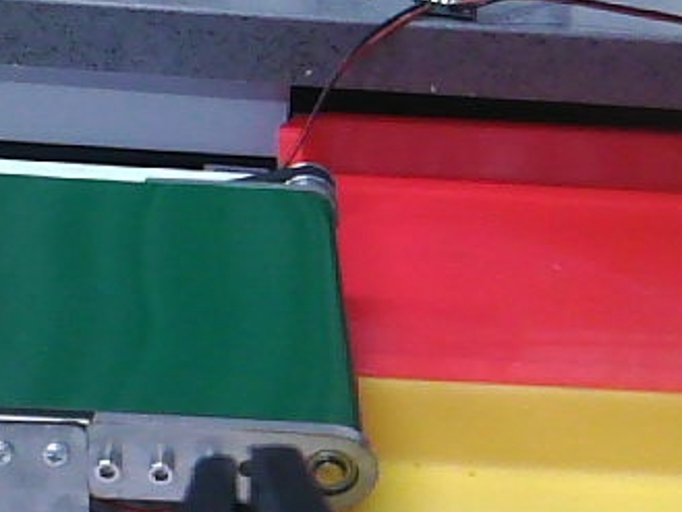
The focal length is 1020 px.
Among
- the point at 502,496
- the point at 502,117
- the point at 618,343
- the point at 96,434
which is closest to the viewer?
the point at 96,434

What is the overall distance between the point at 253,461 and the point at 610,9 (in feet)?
1.727

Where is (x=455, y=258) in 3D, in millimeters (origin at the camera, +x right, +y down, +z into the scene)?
(57, 1, 519)

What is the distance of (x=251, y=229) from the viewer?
0.383 m

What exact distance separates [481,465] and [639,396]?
61mm

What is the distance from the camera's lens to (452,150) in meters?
0.589

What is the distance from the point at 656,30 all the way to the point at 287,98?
199 millimetres

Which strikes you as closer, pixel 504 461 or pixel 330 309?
pixel 330 309

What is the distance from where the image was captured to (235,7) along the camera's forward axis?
546mm

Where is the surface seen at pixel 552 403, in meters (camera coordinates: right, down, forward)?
(0.076, 0.053, 0.380)

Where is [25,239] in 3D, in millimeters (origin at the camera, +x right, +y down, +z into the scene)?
(-114, -6, 360)

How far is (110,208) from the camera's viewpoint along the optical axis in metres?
0.386

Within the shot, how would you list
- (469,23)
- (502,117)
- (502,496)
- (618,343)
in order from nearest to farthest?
(502,496), (618,343), (469,23), (502,117)

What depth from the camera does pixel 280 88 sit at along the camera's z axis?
56.6cm

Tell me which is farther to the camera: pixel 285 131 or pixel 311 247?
pixel 285 131

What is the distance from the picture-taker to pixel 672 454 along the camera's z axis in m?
0.388

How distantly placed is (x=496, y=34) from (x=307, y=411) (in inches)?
12.42

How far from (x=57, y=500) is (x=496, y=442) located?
16.7 cm

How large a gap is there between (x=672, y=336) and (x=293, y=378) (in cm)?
23.5

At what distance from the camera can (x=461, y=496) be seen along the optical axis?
368 millimetres

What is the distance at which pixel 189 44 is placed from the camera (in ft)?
1.779

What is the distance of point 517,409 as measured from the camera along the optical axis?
380mm

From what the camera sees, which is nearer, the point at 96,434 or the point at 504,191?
the point at 96,434
